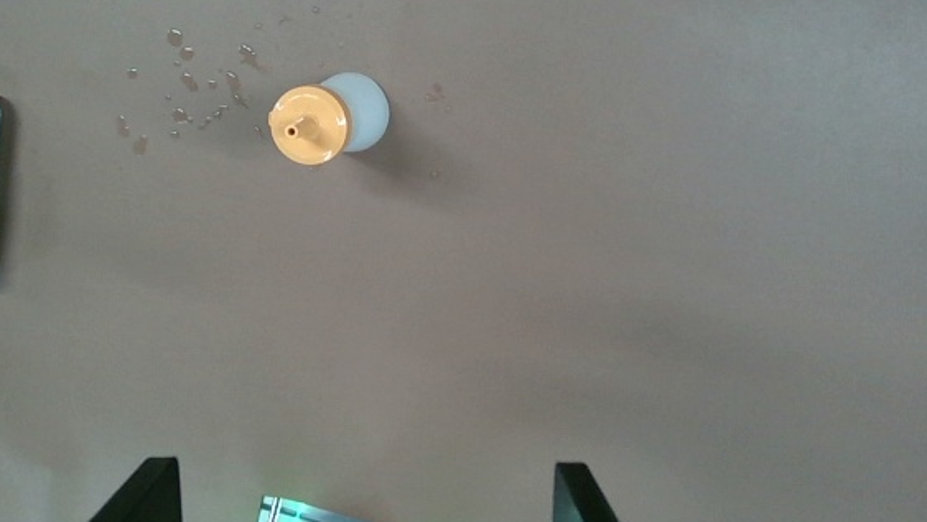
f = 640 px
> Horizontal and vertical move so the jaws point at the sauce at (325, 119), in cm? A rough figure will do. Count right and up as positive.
(-5, 11)
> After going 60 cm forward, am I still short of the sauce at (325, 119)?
no
